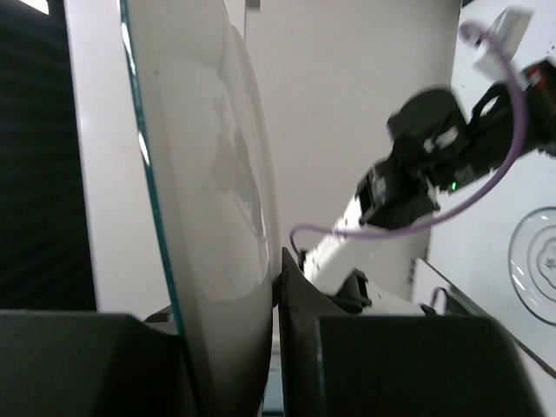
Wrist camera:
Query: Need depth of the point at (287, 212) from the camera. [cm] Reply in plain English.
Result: The point at (287, 212) lies at roughly 102.3 centimeters from the camera.
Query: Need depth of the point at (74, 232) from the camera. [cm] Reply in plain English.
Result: The point at (74, 232) lies at roughly 265.8 centimeters from the camera.
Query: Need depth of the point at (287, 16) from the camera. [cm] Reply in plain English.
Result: The point at (287, 16) lies at roughly 88.7 centimeters from the camera.
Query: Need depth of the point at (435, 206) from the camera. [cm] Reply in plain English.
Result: The point at (435, 206) lies at roughly 39.3 centimeters from the camera.
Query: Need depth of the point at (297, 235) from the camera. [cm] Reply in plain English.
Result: The point at (297, 235) lies at roughly 104.2 centimeters from the camera.
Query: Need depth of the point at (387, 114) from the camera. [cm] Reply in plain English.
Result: The point at (387, 114) lies at roughly 95.9 centimeters from the camera.
